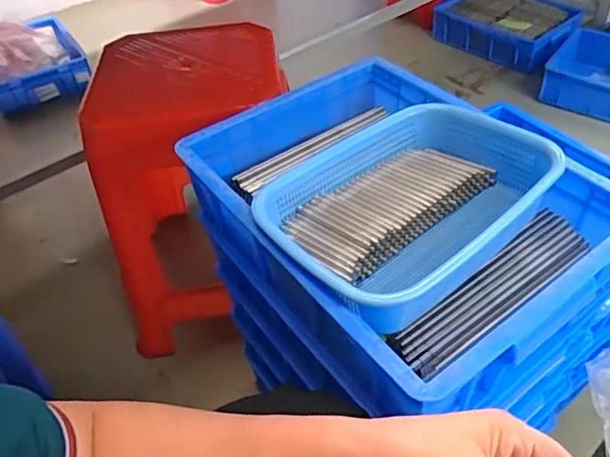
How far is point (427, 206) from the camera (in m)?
0.502
